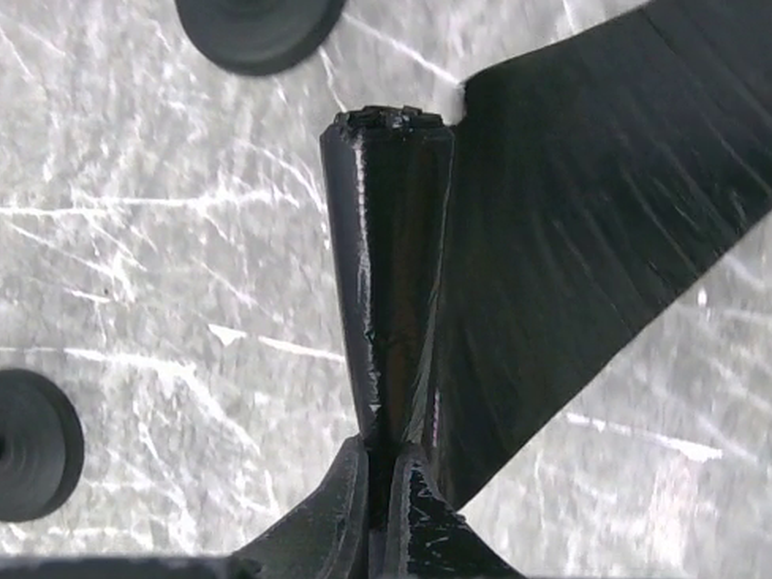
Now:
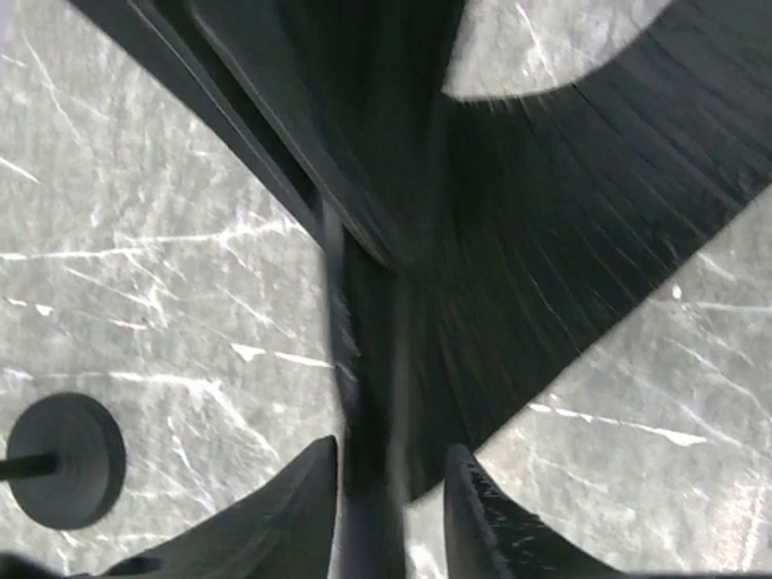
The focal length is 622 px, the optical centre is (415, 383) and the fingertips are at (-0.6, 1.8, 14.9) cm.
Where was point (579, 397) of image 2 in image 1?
[592, 403]
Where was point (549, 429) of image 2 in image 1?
[559, 435]
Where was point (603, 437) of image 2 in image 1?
[615, 446]
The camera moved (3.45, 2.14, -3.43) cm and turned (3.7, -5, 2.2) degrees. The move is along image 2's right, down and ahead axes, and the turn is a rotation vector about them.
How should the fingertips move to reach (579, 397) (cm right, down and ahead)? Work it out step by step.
In image 1: (592, 403)
Lens distortion: small
Corrected for the turn = (592, 403) rotated by (-3.7, 5, -2.2) degrees = (655, 436)
Shift in x = 655 - 579 = 76 px
Pixels from centre = 655 - 415 = 240 px
Depth = (focal length * move right - pixels from centre * move ahead) / shift = (622 * 3.45 - 240 * (-3.43)) / 76 = (2145.9 - (-823.2)) / 76 = 2969.1 / 76 = 39.1 cm
Right of the camera = (x - centre x) * depth / focal length = (579 - 415) * 39.1 / 622 = 10.3 cm
Down from the camera = (y - centre y) * depth / focal length = (397 - 383) * 39.1 / 622 = 0.9 cm
From the fingertips = (right, down, depth) - fingertips = (10.3, 0.9, 39.1) - (-0.6, 1.8, 14.9) = (10.9, -0.9, 24.2) cm
Would closing now pinch that exact spot? no
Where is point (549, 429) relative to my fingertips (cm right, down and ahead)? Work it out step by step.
In image 1: (559, 435)
Lens distortion: small
Corrected for the turn = (559, 435) rotated by (-3.7, 5, -2.2) degrees = (622, 471)
Shift in x = 622 - 549 = 73 px
Pixels from centre = 622 - 415 = 207 px
Depth = (focal length * move right - pixels from centre * move ahead) / shift = (622 * 3.45 - 207 * (-3.43)) / 73 = (2145.9 - (-710.01)) / 73 = 2855.91 / 73 = 39.1 cm
Right of the camera = (x - centre x) * depth / focal length = (549 - 415) * 39.1 / 622 = 8.4 cm
Down from the camera = (y - centre y) * depth / focal length = (429 - 383) * 39.1 / 622 = 2.9 cm
From the fingertips = (right, down, depth) - fingertips = (8.4, 2.9, 39.1) - (-0.6, 1.8, 14.9) = (9.0, 1.1, 24.2) cm
Would closing now pinch that exact spot? no
